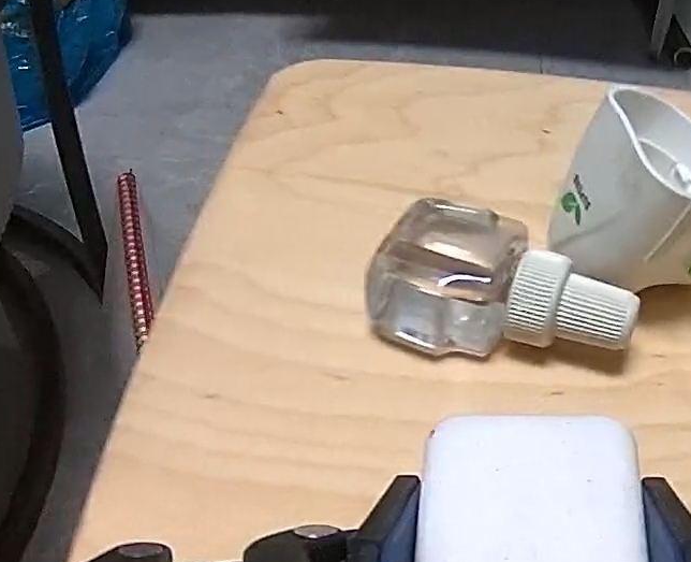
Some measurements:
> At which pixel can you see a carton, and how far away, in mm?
not found
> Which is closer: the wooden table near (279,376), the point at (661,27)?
wooden table near (279,376)
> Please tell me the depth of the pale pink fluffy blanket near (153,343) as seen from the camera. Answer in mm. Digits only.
not in view
